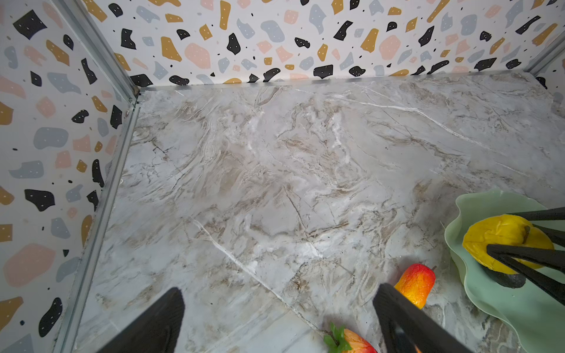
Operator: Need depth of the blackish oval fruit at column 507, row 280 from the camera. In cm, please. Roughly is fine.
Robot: I'd say 30cm.
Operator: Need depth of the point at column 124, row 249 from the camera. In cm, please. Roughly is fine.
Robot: I'd say 34cm.
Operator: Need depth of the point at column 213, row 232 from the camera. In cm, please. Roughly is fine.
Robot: I'd say 35cm.
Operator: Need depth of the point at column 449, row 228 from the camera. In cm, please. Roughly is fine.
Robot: I'd say 31cm.
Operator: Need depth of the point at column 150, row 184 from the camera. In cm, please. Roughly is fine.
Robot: I'd say 39cm.
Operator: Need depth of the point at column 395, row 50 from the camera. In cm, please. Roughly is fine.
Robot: I'd say 54cm.
